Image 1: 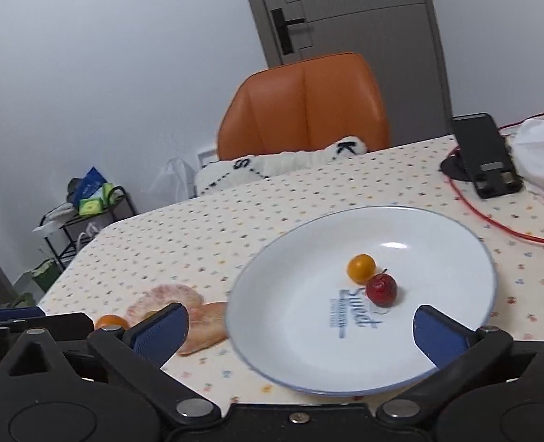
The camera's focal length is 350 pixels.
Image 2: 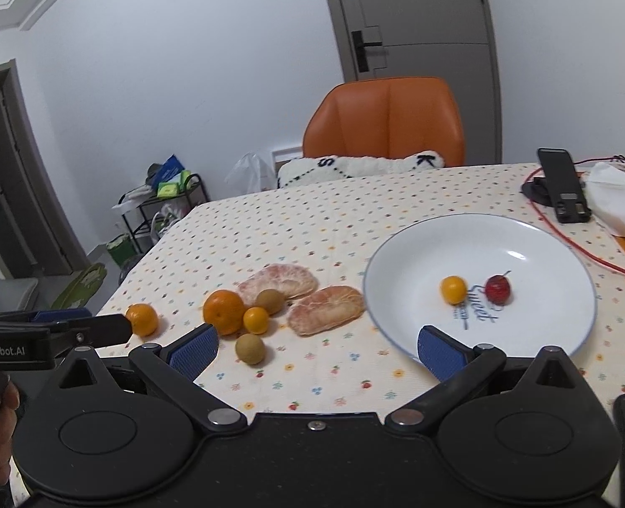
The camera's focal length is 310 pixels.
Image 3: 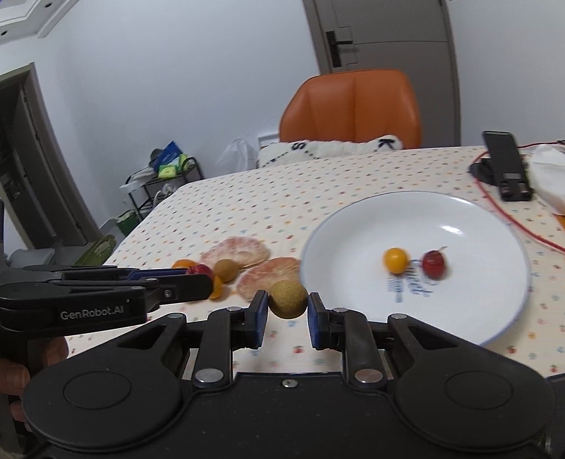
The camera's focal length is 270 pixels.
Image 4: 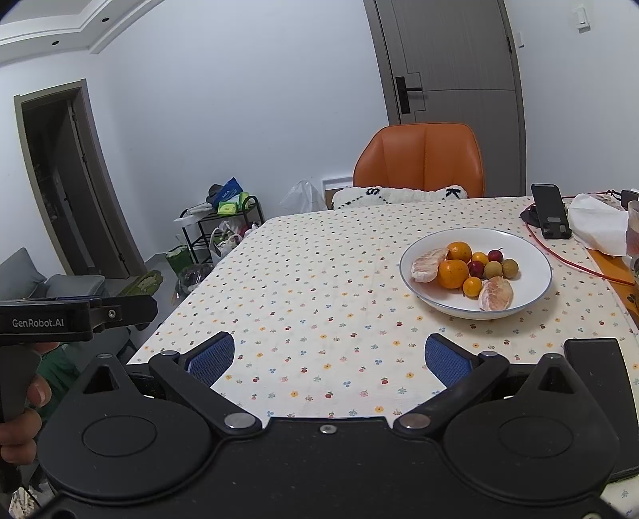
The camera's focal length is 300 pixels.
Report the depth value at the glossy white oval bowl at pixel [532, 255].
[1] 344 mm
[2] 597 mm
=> [1] 344 mm
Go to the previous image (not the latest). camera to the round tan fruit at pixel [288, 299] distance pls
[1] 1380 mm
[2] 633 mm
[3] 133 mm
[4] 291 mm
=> [3] 133 mm
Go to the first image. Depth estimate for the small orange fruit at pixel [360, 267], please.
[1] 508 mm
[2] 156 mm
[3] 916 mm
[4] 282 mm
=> [4] 282 mm
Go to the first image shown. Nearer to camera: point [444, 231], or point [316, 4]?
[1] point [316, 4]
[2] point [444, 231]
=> [2] point [444, 231]
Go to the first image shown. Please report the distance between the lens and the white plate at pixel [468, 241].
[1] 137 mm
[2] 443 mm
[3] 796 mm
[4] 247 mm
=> [4] 247 mm
